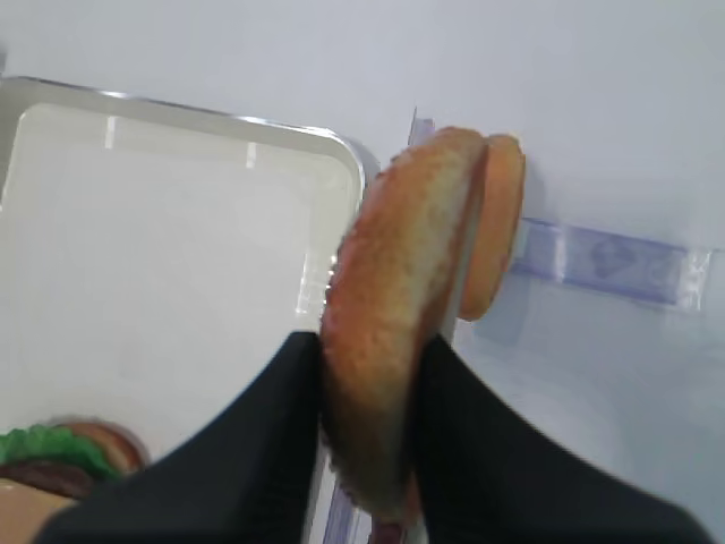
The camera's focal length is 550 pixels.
Input: How far apart are the spot at <356, 384> and the spot at <562, 440> in real space, point to point in centimeters?
Output: About 25.5 cm
Input: Compare the depth of the spot at <356, 384> and the spot at <614, 432>; which is closer to the camera?
Output: The spot at <356, 384>
Input: Guess how far the spot at <562, 440> is from the lens. In centimeters, please.
Output: About 31.7 cm
Input: what depth is the spot at <317, 504> at
In centimeters, please.
Output: About 33.5 cm
Input: At what distance from the camera does the spot at <114, 465> appear in centimeters?
Output: About 34.0 cm
Input: The spot at <213, 214> is how far from the spot at <114, 465> in centimeters?
Output: About 16.4 cm
Input: So how far away from us is the spot at <213, 214> in this picture in centimeters?
Output: About 34.9 cm
Input: Would you say the spot at <7, 464> lies more than 20 cm from where the camera is? (yes/no)
Output: Yes
